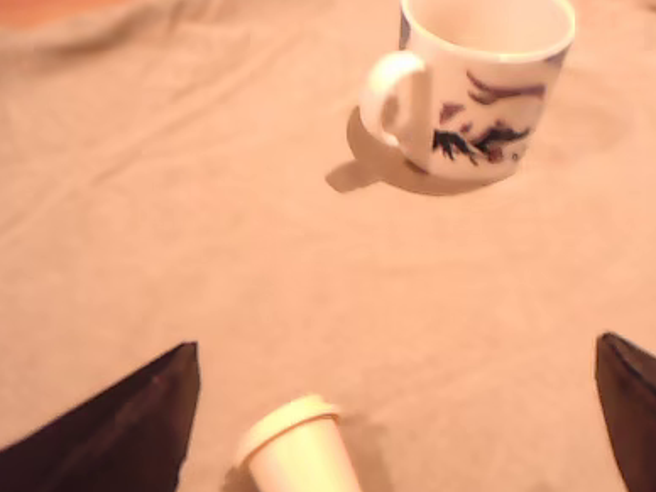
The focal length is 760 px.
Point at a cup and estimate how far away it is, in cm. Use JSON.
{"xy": [457, 100], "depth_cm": 34.4}
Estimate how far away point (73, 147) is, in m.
0.37
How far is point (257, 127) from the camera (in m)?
0.40
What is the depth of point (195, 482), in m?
0.25
